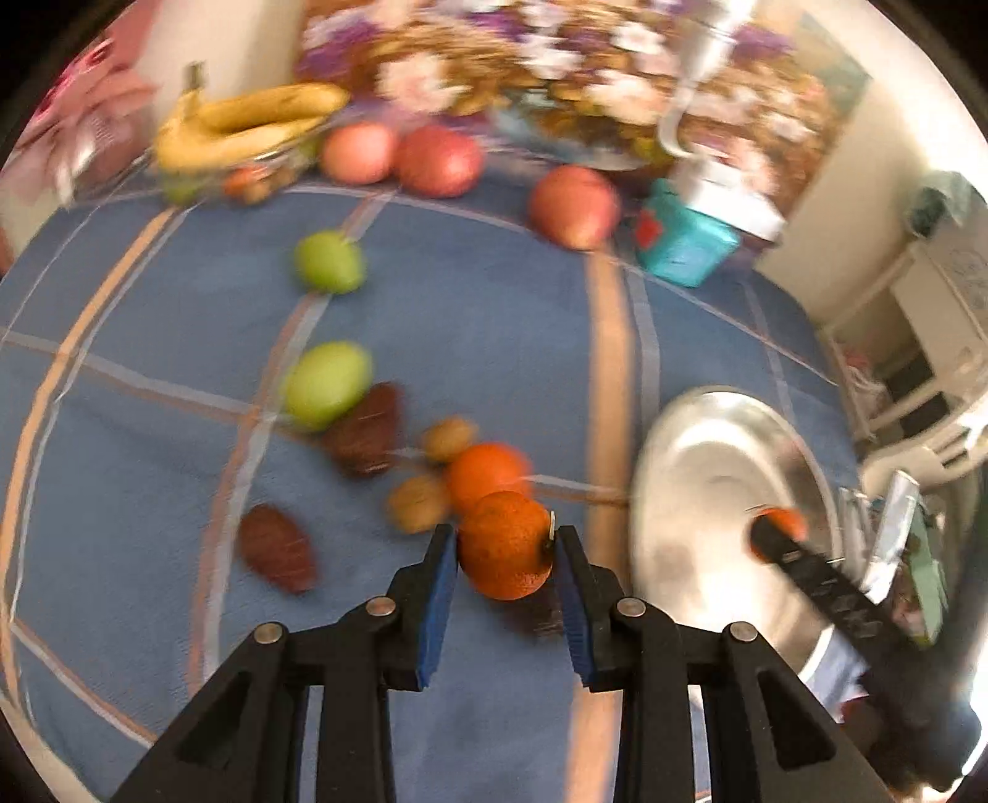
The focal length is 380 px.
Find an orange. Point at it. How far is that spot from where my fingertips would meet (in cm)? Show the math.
Where the fingertips would meet: pixel (499, 532), depth ≈ 13.1 cm
Orange: pixel (502, 542), depth ≈ 11.4 cm
Forward = object depth − fingertip depth = 11.4 − 13.1 = -1.7 cm
Right of the fingertips ≈ 0.1 cm
Down from the fingertips ≈ -0.1 cm
Total distance = √(forward² + right² + down²) = √((-1.7)² + 0.1² + (-0.1)²) = 1.7 cm
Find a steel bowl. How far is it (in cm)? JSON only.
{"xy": [718, 456], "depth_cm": 25.8}
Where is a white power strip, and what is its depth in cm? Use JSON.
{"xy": [711, 188], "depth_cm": 24.0}
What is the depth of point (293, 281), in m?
0.22
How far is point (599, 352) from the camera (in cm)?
25.9
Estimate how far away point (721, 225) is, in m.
0.28
